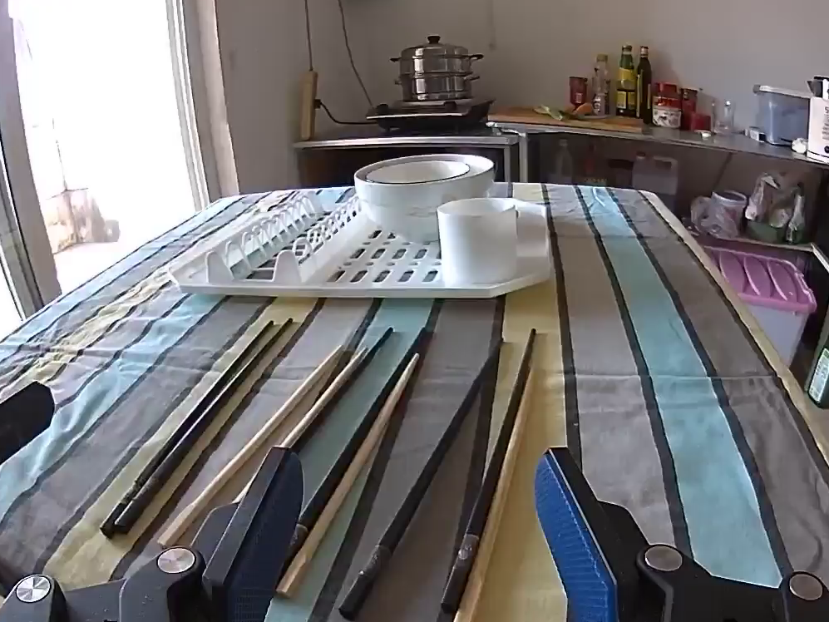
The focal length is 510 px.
**Question:** I'd like to know the width of the white cup. In m, please. No need to be exact. Digits only.
**Answer:** 0.06

**Question:** If I drew a straight line from the bowl near (402, 191) to the white drying rack near (314, 263), how long would it be (m)? No need to be exact. Digits only.
**Answer:** 0.11

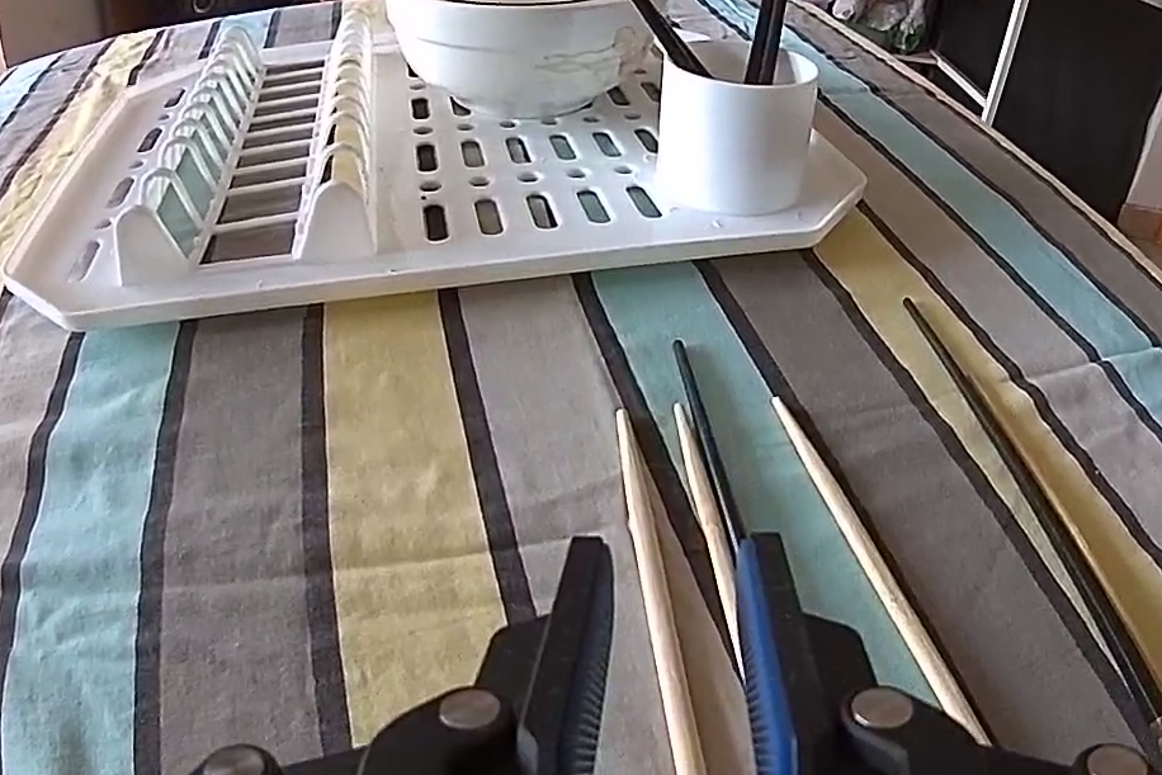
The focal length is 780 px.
**Question:** I'd like to know the width of the round white utensil cup. In m, please. No need to be exact. Digits only.
**Answer:** 0.06

**Question:** If I drew a straight line from the white bowl near (494, 26) to the white plastic dish rack near (289, 174), how long would it be (m)? No need to be exact. Digits only.
**Answer:** 0.12

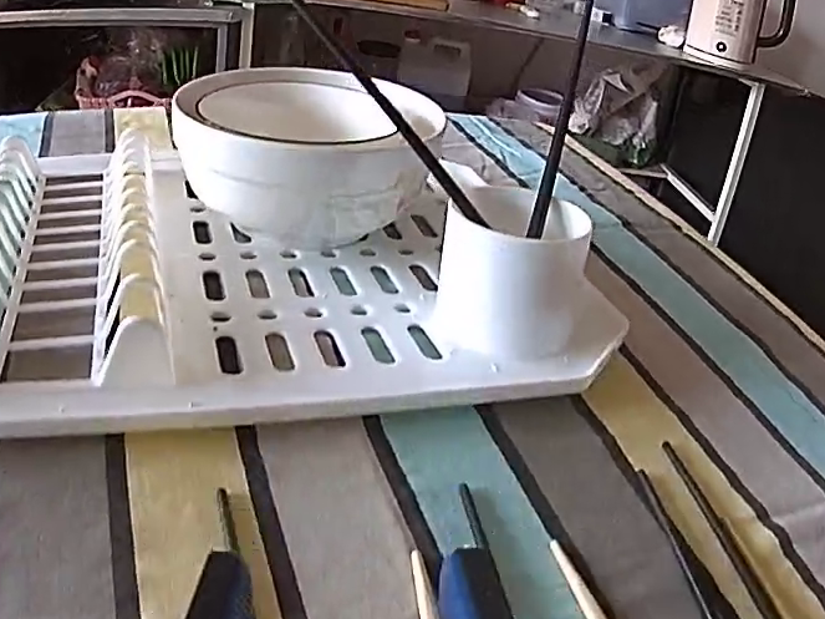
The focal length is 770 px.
**Question:** If I drew a straight line from the drying rack near (16, 297) to the white cup near (508, 290), how long would it be (m)? No need to be exact. Digits only.
**Answer:** 0.23

